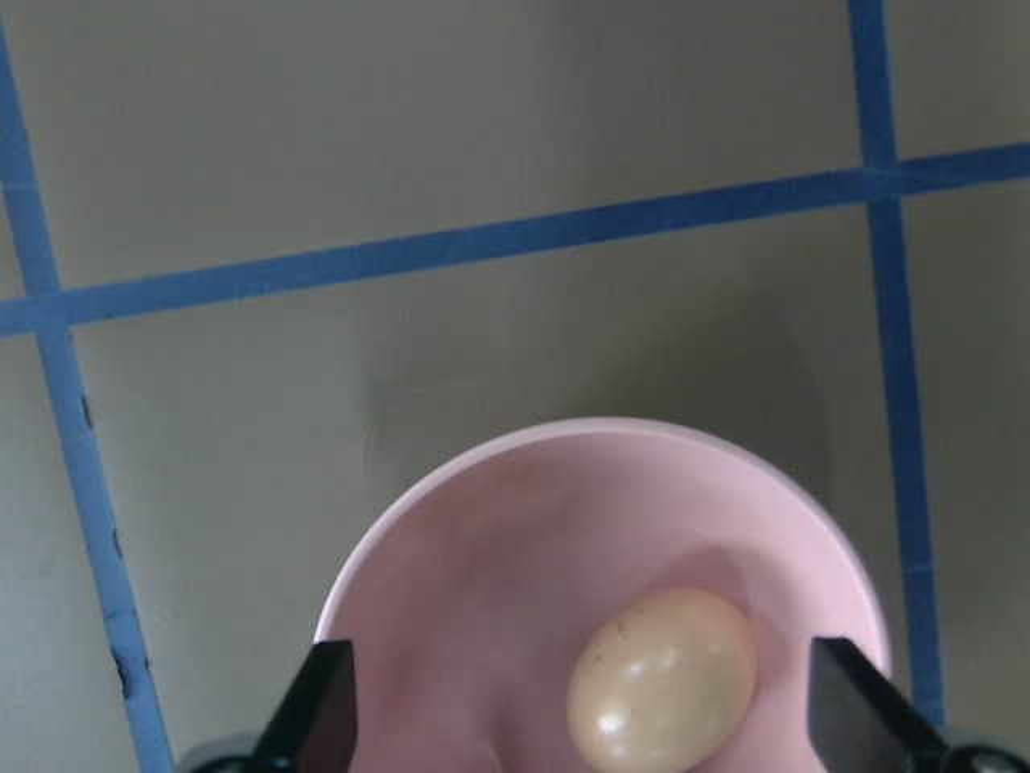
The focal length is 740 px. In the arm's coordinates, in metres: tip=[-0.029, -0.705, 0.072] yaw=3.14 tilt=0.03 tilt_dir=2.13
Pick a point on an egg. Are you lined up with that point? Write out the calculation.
Egg: pixel (663, 677)
Spot straight below the gripper: (559, 567)
Error right in the picture ~ 0.025 m
Error up in the picture ~ -0.021 m
Picture right, in the arm's axes = (cos(yaw), sin(yaw)) = (cos(3.14), sin(3.14)) = (-1.000, 0.002)
Picture up, in the arm's axes = (-sin(yaw), cos(yaw)) = (-0.002, -1.000)
Move = error right * picture right + error up * picture up = 0.025 * (-1.000, 0.002) + (-0.021) * (-0.002, -1.000) = (-0.025, 0.021) m
Goal = tip + move = (-0.029, -0.705) + (-0.025, 0.021) = (-0.054, -0.684) m
Length of the move = sqrt((-0.025)**2 + 0.021**2) = 0.033 m
Lined up (within 0.02 m)? 0.033 >= 0.02, so no
